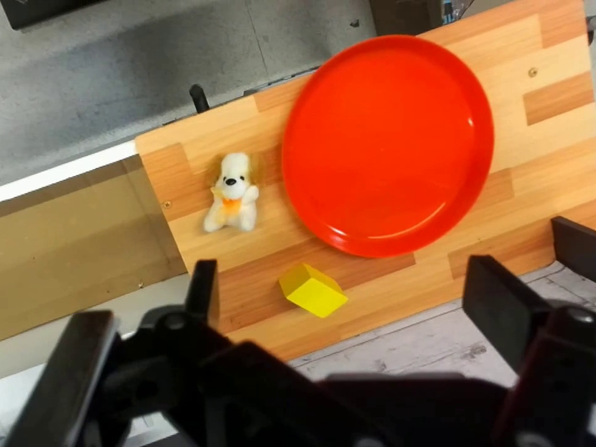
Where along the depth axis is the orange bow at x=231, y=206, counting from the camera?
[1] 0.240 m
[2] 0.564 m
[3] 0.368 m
[3]
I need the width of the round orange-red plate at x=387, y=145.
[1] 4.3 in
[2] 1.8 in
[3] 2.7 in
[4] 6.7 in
[4]
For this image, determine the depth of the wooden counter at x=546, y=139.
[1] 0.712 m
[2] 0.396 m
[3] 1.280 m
[2]
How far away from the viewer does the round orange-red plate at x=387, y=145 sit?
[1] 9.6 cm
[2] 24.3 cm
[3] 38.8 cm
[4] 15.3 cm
[3]
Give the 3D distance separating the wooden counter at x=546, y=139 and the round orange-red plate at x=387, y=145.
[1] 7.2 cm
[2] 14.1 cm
[2]
